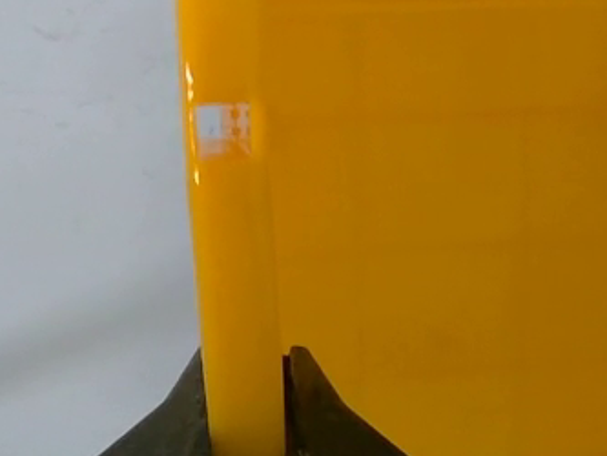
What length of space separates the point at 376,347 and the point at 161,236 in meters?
0.54

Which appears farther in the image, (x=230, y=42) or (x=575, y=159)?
(x=575, y=159)

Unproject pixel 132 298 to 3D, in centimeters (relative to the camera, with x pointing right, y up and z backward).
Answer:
(-17.4, -7.1, -71.7)

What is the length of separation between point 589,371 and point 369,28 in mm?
109

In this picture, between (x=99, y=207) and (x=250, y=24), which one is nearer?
(x=250, y=24)

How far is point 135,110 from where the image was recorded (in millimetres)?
666

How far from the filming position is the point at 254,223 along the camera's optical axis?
0.09 metres

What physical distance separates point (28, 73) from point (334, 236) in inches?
21.50

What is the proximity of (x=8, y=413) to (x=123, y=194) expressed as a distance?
266 mm

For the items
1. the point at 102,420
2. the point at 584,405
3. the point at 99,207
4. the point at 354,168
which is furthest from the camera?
the point at 102,420

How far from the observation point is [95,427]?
750mm

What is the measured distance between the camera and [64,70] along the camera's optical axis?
2.114 ft

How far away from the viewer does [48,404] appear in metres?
0.73

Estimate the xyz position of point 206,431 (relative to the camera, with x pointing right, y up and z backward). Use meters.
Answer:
(-0.013, -0.028, -0.096)

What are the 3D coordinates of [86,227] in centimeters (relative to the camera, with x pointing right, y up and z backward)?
(-21.2, 0.1, -68.9)

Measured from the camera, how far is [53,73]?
64.4cm

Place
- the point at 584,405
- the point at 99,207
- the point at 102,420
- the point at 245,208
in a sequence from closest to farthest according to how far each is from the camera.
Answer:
1. the point at 245,208
2. the point at 584,405
3. the point at 99,207
4. the point at 102,420

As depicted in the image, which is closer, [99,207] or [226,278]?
[226,278]

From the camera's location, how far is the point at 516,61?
0.18 meters

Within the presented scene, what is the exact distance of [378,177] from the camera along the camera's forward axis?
0.18m

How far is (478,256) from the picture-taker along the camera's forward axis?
186 mm

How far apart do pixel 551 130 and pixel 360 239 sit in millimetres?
55

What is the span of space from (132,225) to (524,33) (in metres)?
0.57
